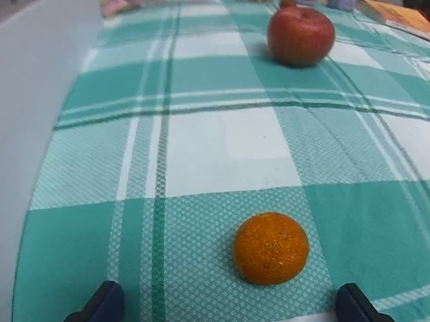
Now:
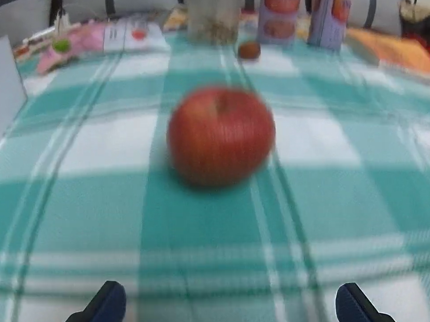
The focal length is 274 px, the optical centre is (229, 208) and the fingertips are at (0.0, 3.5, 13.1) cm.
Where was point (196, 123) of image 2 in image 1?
[295, 21]
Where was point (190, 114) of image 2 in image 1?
[289, 17]
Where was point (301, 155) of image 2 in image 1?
[344, 59]
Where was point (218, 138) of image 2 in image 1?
[309, 28]
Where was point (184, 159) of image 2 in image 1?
[287, 38]
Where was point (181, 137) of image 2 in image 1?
[285, 27]
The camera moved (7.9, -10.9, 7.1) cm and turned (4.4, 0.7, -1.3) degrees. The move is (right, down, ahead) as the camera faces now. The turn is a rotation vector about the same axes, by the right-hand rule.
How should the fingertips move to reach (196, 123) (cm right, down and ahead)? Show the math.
Same point in image 1: (295, 21)
Lens distortion: too large to triangulate
Depth ≈ 14.6 cm
Right of the camera ≈ -1.8 cm
Down from the camera ≈ -4.7 cm
Offset = (right, down, depth) - fingertips = (-1.8, -4.7, 14.6) - (0.0, 3.5, 13.1) = (-1.8, -8.2, 1.5) cm
If I closed now, would that point be between the fingertips? no
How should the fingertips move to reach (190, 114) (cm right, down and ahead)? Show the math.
Same point in image 1: (289, 17)
Lens distortion: too large to triangulate
Depth ≈ 14.9 cm
Right of the camera ≈ -2.2 cm
Down from the camera ≈ -5.4 cm
Offset = (right, down, depth) - fingertips = (-2.2, -5.4, 14.9) - (0.0, 3.5, 13.1) = (-2.2, -8.9, 1.8) cm
If I closed now, would that point be between the fingertips? no
